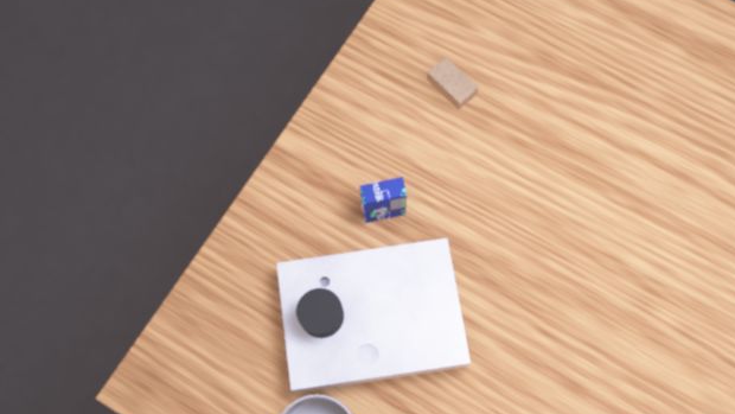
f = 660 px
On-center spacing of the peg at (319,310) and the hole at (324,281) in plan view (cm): 4.2cm
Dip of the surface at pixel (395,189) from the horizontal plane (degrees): 1°
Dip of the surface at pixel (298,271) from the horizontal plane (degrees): 0°
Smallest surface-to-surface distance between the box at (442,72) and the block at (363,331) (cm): 19.5cm
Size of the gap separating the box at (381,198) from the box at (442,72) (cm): 14.9cm
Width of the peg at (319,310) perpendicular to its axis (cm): 5.4cm
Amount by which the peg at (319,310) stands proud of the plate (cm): 3.2cm
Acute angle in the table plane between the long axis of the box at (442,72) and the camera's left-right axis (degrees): 48°
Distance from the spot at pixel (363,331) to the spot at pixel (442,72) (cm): 36.9cm
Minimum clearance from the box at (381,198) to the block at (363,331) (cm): 4.6cm
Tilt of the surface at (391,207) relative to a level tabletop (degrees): 90°
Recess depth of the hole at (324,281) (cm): 1.6cm
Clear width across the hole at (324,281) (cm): 1.4cm
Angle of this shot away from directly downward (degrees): 21°
